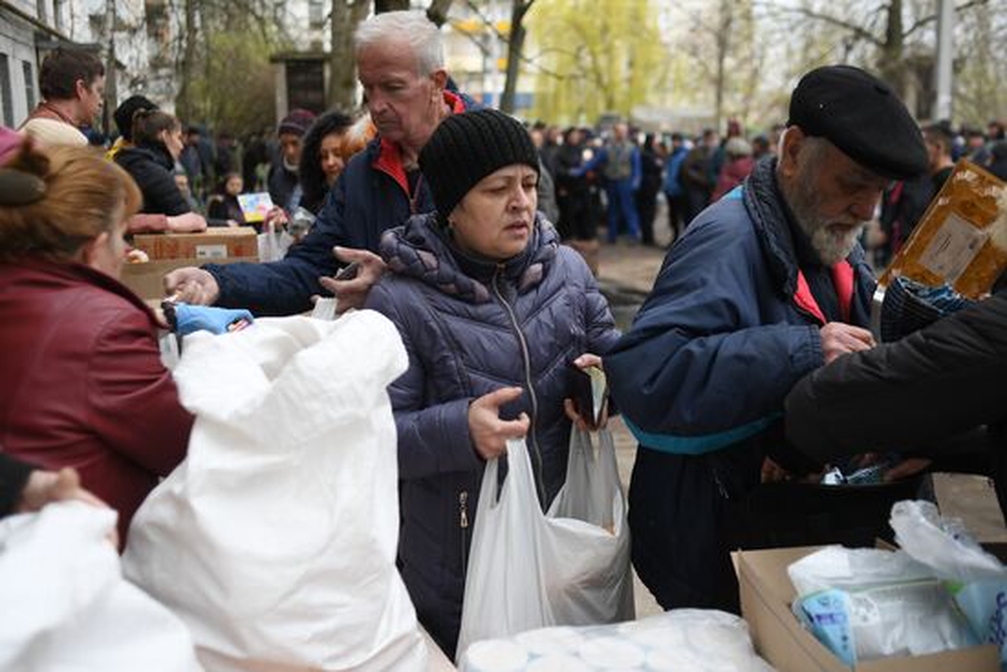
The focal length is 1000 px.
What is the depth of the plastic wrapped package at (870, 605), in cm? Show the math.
Endpoints: (794, 610), (960, 610)
Physical size ≈ 26.8 cm
Size in the image = 960 - 794 = 166 px
Depth = focal length × physical size / size in the image = 1000 × 26.8 / 166 = 161.4 cm
